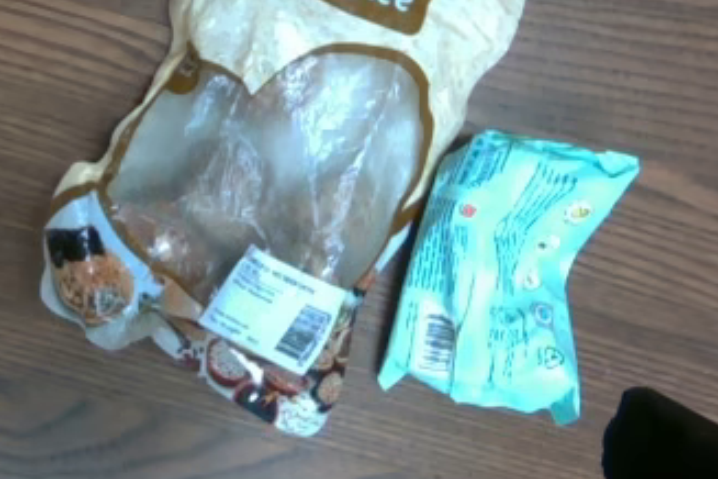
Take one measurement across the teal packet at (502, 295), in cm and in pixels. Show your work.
Actual span: about 11.1 cm
Endpoints: (476, 403), (540, 141)
Span in the image = sqrt((540 - 476)^2 + (403 - 141)^2) = 270 px
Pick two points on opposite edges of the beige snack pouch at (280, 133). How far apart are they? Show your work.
Actual span: about 11.9 cm
Endpoints: (157, 76), (418, 197)
Span in the image = sqrt((418 - 157)^2 + (197 - 76)^2) = 288 px
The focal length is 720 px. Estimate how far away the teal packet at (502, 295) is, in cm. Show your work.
Distance = focal length * actual span / span in the image = 720 * 11.1 / 270 = 29.6 cm
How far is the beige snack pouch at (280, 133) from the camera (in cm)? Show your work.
Distance = focal length * actual span / span in the image = 720 * 11.9 / 288 = 29.8 cm
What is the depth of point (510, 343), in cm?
28.5
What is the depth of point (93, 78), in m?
0.305
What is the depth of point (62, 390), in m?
0.303
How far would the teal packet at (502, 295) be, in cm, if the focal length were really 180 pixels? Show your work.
Distance = focal length * actual span / span in the image = 180 * 11.1 / 270 = 7.4 cm
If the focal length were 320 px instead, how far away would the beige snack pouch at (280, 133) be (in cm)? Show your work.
Distance = focal length * actual span / span in the image = 320 * 11.9 / 288 = 13.2 cm
